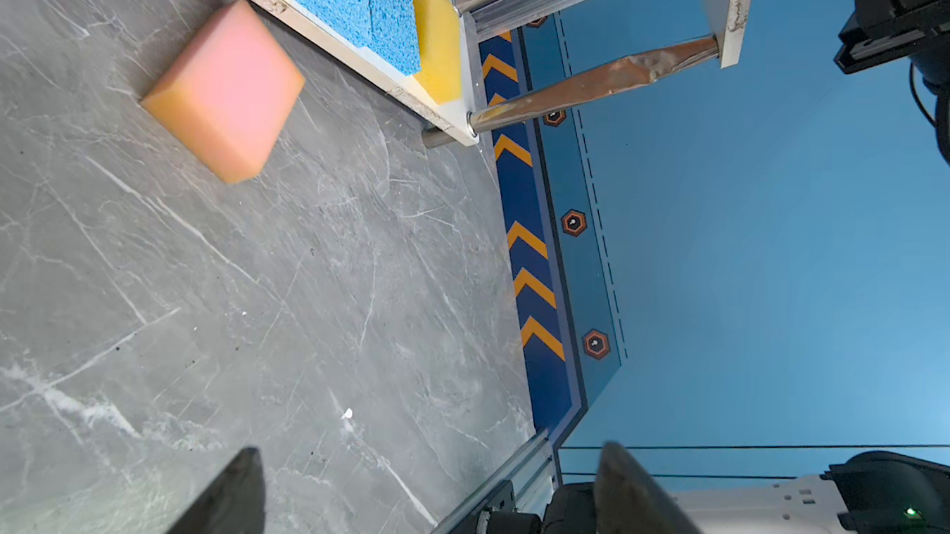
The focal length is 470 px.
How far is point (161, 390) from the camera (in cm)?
25.7
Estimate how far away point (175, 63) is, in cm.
29.2
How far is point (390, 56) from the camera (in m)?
0.41
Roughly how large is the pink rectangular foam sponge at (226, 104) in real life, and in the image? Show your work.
Actual size ~ 9.7 cm
Edges: (187, 148), (279, 46)
Size in pixels = sqrt((279 - 187)**2 + (148 - 46)**2) = 137 px
